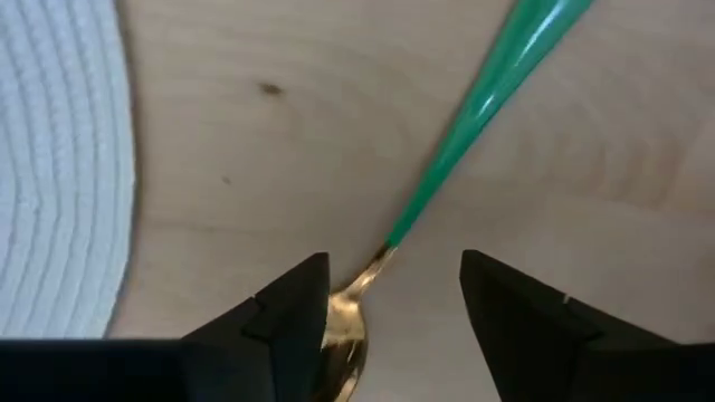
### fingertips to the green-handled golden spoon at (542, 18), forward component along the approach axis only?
approximately 1.5 centimetres

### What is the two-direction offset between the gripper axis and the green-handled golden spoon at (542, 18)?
right 4.0 centimetres, then up 6.9 centimetres

